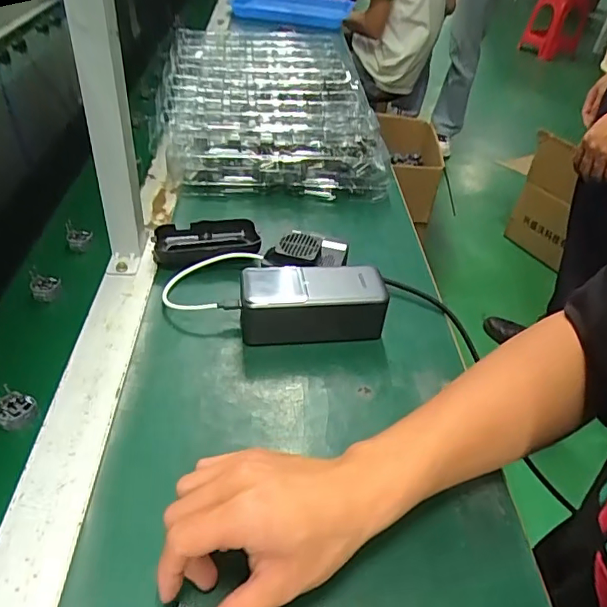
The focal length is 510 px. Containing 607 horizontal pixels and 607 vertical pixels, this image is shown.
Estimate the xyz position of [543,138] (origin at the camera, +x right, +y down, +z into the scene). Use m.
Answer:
(0.806, -0.554, 1.724)

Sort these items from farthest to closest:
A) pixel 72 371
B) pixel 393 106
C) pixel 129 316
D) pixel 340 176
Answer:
pixel 393 106, pixel 340 176, pixel 129 316, pixel 72 371

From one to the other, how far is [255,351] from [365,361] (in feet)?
0.323

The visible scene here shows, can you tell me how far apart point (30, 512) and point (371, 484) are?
221mm

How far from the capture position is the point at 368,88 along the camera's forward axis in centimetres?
167.2

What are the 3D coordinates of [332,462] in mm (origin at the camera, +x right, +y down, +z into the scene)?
(18, 100, 323)

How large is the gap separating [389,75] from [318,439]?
1634 millimetres

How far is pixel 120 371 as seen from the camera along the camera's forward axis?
427 mm

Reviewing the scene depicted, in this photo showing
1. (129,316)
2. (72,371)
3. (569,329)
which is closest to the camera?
(569,329)

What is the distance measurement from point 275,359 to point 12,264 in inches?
31.87

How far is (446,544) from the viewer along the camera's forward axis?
1.140 feet

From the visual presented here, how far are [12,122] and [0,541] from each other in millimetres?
1412

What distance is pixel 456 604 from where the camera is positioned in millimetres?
314

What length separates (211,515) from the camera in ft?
0.893

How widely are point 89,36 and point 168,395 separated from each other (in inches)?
11.07

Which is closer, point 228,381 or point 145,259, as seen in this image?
point 228,381

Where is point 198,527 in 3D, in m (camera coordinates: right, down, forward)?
(-0.056, 0.118, 0.271)

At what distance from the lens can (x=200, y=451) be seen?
1.258 feet

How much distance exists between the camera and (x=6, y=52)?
96.0 cm

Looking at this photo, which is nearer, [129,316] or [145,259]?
[129,316]

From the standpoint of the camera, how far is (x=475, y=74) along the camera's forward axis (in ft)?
8.450

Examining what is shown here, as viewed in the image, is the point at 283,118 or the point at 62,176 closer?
the point at 283,118

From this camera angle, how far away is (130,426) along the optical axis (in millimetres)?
391
